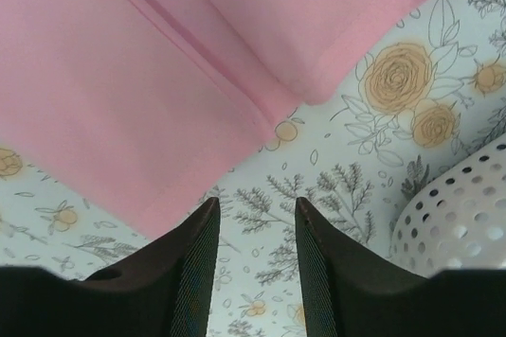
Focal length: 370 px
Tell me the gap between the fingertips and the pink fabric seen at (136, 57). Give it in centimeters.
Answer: 8.7 centimeters.
